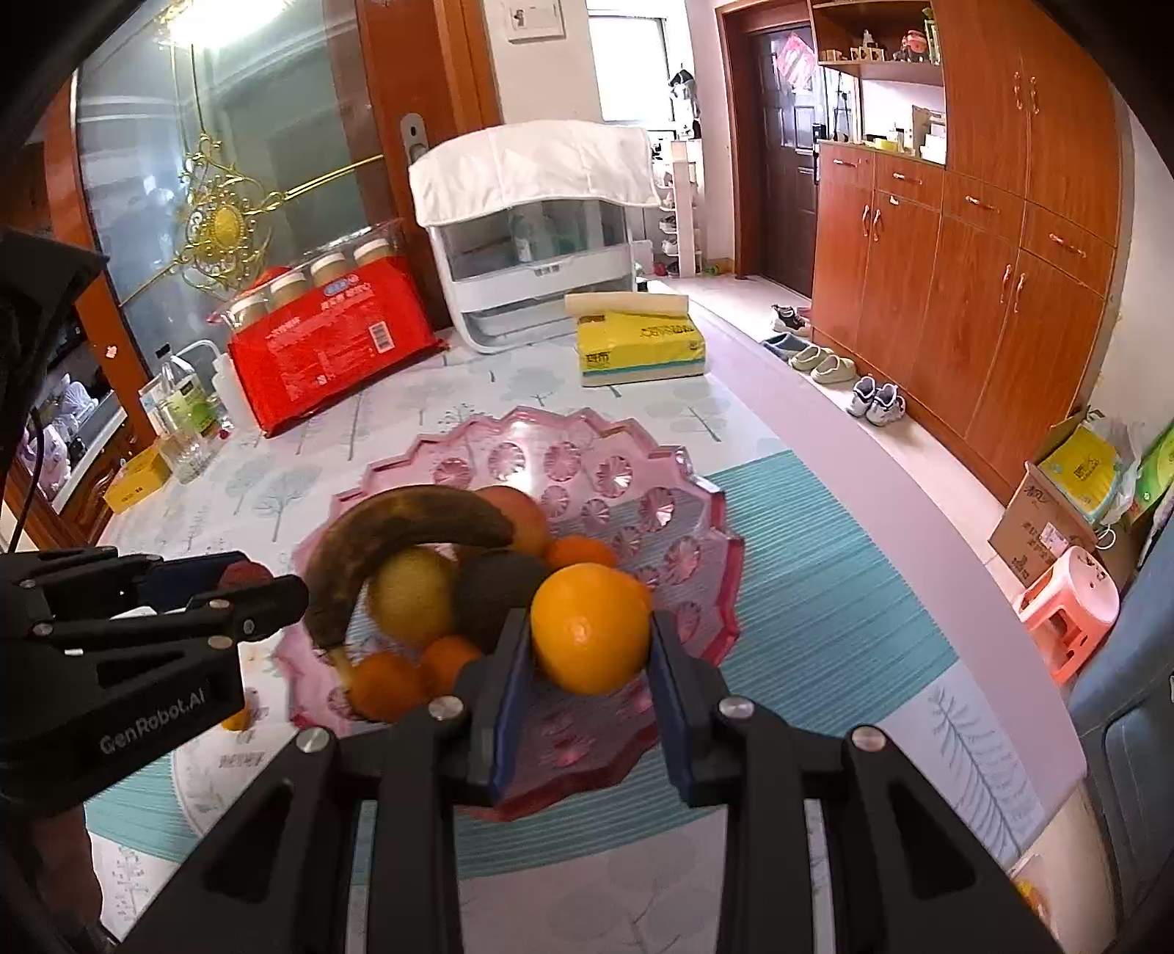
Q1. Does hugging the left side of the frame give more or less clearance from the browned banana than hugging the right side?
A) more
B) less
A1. B

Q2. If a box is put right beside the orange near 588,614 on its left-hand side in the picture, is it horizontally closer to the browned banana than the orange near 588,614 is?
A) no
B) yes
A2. B

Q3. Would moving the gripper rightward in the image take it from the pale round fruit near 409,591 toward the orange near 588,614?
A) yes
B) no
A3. A

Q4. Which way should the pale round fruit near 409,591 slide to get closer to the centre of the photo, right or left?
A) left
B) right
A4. B

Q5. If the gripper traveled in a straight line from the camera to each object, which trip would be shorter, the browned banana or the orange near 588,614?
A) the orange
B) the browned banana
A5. A

